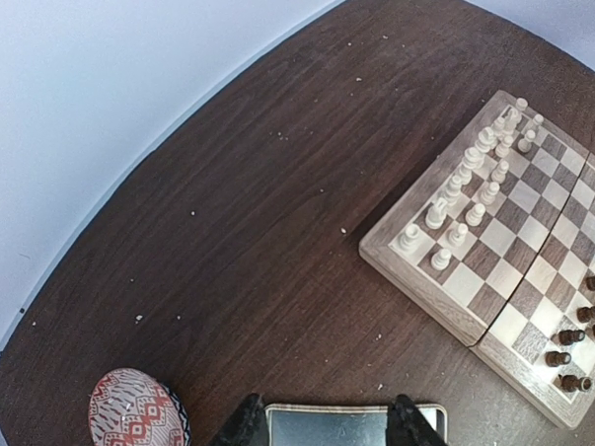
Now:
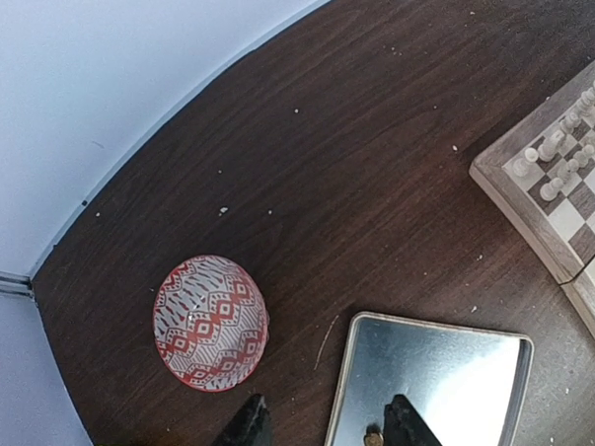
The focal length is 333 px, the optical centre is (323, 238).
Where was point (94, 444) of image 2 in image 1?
out of view
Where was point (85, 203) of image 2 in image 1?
[22, 311]
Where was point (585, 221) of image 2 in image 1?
[484, 281]
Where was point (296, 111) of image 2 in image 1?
[193, 213]
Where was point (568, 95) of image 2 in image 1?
[459, 148]
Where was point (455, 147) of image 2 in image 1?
[343, 229]
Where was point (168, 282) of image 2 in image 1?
[96, 393]
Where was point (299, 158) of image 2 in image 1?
[198, 262]
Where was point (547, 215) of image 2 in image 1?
[441, 285]
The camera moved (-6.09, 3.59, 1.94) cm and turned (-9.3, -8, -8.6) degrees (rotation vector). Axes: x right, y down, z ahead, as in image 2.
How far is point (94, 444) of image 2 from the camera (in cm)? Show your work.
In image 1: out of view, so can't triangulate
Estimated depth ≈ 32.0 cm
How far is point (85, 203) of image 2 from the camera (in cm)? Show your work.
In image 1: (22, 311)
Lens distortion: too large to triangulate
Estimated depth ≈ 42.8 cm
